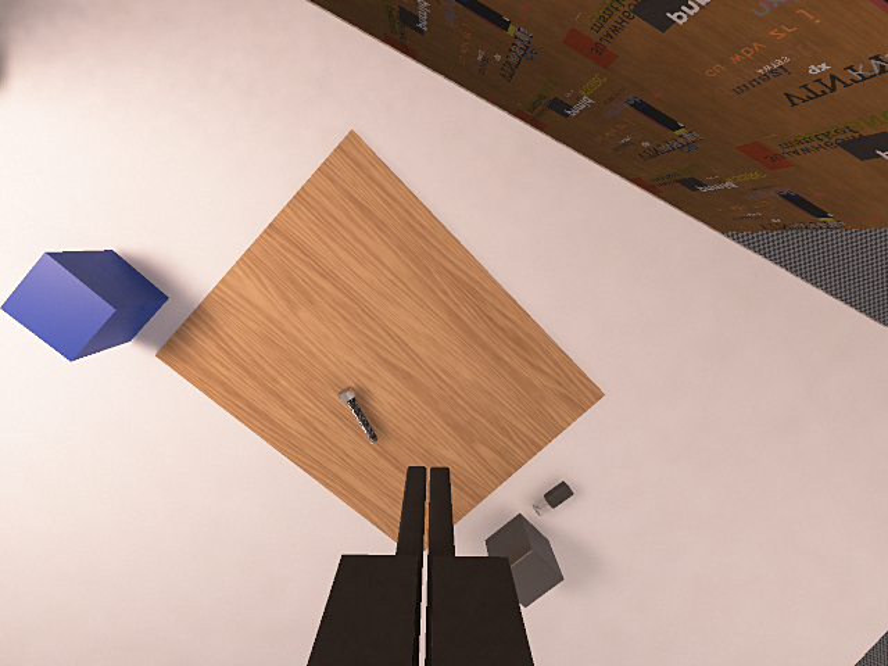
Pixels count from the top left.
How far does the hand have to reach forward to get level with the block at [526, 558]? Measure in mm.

171 millimetres

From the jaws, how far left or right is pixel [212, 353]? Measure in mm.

187 millimetres to the left

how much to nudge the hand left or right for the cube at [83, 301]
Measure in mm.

235 millimetres to the left

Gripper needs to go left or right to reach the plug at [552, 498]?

Right

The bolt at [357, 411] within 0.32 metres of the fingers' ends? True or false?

True

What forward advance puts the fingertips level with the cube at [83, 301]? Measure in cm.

14.8 centimetres

